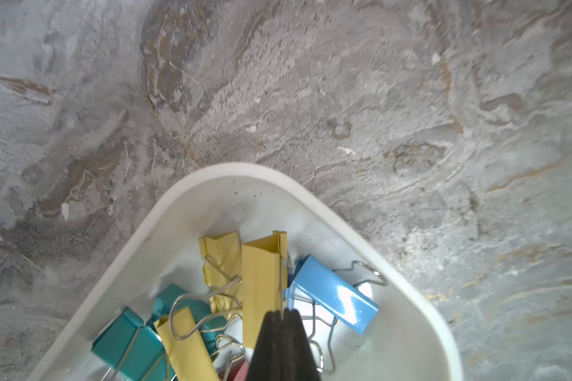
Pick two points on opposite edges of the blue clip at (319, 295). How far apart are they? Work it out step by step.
True size ≈ 5.1 cm
Opposite edges: (294, 277), (365, 328)
Size in the image = √((365 − 294)² + (328 − 277)²) = 87 px
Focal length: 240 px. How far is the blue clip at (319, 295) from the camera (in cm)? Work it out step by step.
Depth = focal length × true size / size in the image = 240 × 5.1 / 87 = 14.1 cm
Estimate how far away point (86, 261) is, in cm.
18.5
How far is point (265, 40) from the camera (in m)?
0.168
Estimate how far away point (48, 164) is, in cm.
18.4
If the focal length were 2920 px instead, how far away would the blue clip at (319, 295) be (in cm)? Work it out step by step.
Depth = focal length × true size / size in the image = 2920 × 5.1 / 87 = 171.2 cm
